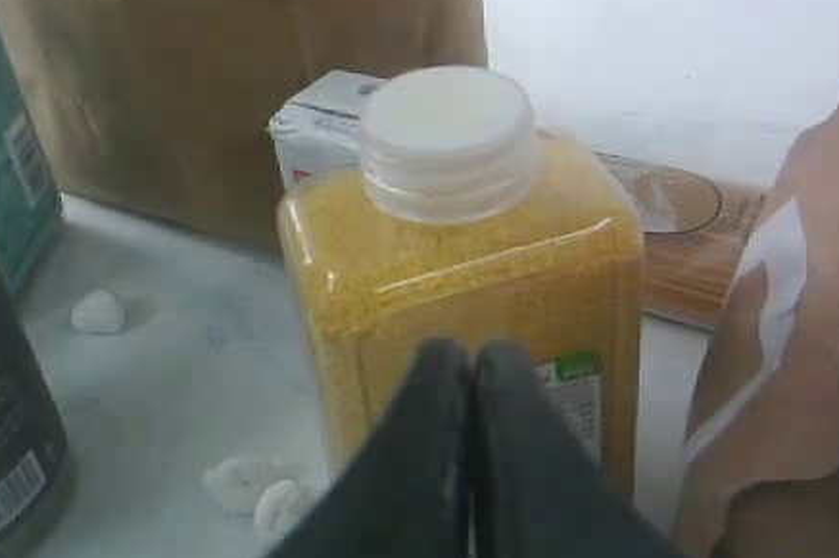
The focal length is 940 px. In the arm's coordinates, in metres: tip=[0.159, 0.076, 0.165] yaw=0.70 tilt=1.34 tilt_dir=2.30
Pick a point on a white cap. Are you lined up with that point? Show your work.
White cap: pixel (450, 133)
Going straight down, the gripper lands: below the picture
Error right in the picture ≈ -0.004 m
Error up in the picture ≈ 0.093 m
Picture right, in the arm's axes = (cos(yaw), sin(yaw)) = (cos(0.70), sin(0.70)) = (0.765, 0.644)
Picture up, in the arm's axes = (-sin(yaw), cos(yaw)) = (-0.644, 0.765)
Move = error right × picture right + error up × picture up = -0.004 × (0.765, 0.644) + 0.093 × (-0.644, 0.765) = (-0.063, 0.069) m
Target = tip + move = (0.159, 0.076) + (-0.063, 0.069) = (0.096, 0.145) m
Distance to move = √((-0.063)² + 0.069²) = 0.093 m
Lined up (within 0.02 m)? 0.093 ≥ 0.02, so no
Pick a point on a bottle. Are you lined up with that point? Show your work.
Bottle: pixel (479, 231)
Going straight down, the gripper lands: below the picture
Error right in the picture ≈ 0.001 m
Error up in the picture ≈ 0.085 m
Picture right, in the arm's axes = (cos(yaw), sin(yaw)) = (cos(0.70), sin(0.70)) = (0.765, 0.644)
Picture up, in the arm's axes = (-sin(yaw), cos(yaw)) = (-0.644, 0.765)
Move = error right × picture right + error up × picture up = 0.001 × (0.765, 0.644) + 0.085 × (-0.644, 0.765) = (-0.054, 0.066) m
Target = tip + move = (0.159, 0.076) + (-0.054, 0.066) = (0.105, 0.142) m
Distance to move = √((-0.054)² + 0.066²) = 0.085 m
Lined up (within 0.02 m)? 0.085 ≥ 0.02, so no
